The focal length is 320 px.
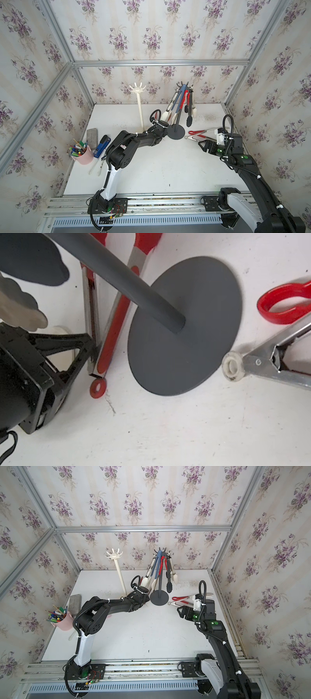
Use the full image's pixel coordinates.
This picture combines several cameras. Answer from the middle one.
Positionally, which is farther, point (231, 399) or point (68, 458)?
point (68, 458)

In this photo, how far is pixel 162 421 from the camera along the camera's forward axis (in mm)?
310

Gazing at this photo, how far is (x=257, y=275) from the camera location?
300 millimetres

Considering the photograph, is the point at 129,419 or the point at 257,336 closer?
the point at 257,336

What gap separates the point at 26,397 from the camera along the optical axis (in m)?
0.311

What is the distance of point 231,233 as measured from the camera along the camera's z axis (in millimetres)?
343

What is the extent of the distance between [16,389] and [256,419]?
208 millimetres

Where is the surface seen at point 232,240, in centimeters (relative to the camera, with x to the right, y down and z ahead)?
(7.9, -9.9, 33.8)

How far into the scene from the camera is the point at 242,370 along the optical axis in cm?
26.2

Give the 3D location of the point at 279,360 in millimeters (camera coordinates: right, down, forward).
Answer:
(95, 8, 236)

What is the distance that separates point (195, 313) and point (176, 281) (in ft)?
0.170

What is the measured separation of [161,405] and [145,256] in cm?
18.1

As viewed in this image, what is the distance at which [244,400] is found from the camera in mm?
261

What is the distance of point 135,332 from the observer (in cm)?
37.9

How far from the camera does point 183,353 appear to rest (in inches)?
12.58

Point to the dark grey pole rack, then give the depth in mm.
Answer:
(94, 256), 263 mm

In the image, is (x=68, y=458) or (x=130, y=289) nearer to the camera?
(x=130, y=289)

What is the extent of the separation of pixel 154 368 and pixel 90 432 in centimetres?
10.6
